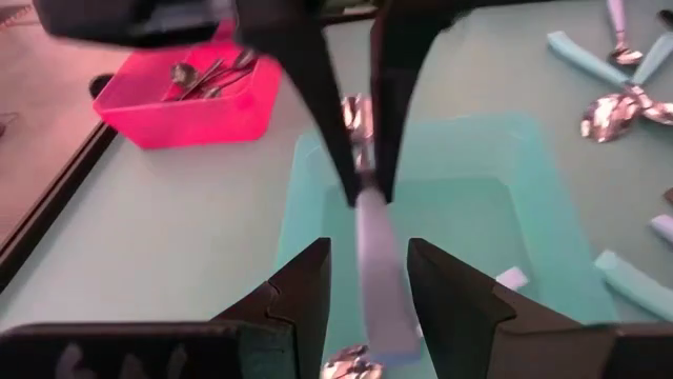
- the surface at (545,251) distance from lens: 25 cm
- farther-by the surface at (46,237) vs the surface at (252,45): 25 cm
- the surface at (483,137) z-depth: 27 cm
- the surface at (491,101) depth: 36 cm
